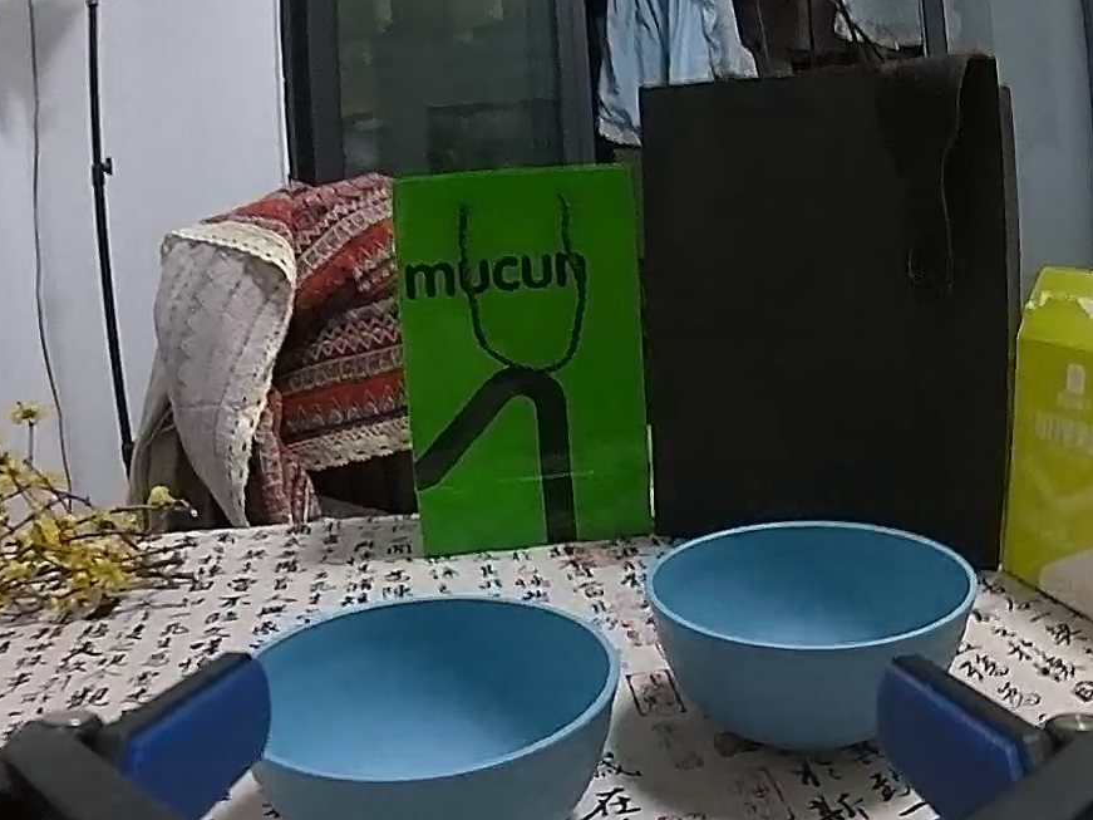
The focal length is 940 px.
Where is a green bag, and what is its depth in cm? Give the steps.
Pixel: (521, 298)
Edges: (404, 367), (641, 350)
Span in pixels = sqrt((641 - 404)^2 + (367 - 350)^2) = 238 px
Real span: about 17.1 cm
Depth = focal length * real span / span in pixels = 940 * 17.1 / 238 = 67.5 cm
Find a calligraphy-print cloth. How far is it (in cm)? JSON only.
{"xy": [688, 819], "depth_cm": 35.9}
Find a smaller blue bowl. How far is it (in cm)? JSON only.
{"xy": [827, 598], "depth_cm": 47.5}
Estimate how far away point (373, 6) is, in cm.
200.6
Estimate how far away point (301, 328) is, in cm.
117.5
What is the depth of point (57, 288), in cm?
174.4
